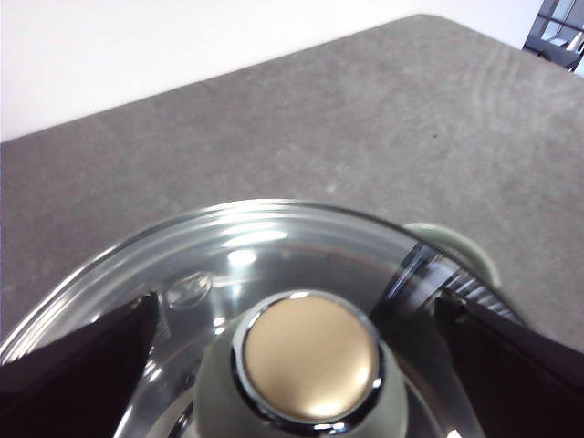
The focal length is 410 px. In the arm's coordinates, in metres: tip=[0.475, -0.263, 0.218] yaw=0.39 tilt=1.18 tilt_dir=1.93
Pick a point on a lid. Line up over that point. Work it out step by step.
Lid: at (217, 259)
Spot straight below the gripper: (297, 319)
Gap right in the picture: about -0.041 m
Gap up in the picture: about 0.075 m
Picture right, in the arm's axes = (cos(yaw), sin(yaw)) = (cos(0.39), sin(0.39)) = (0.925, 0.380)
Picture up, in the arm's axes = (-sin(yaw), cos(yaw)) = (-0.380, 0.925)
Move = gap right * picture right + gap up * picture up = -0.041 * (0.925, 0.380) + 0.075 * (-0.380, 0.925) = (-0.066, 0.054) m
Target = tip + move = (0.475, -0.263) + (-0.066, 0.054) = (0.409, -0.209) m
Length of the move = sqrt((-0.066)^2 + 0.054^2) = 0.085 m
Lined up before the move (within 0.02 m)? 0.085 >= 0.02, so no
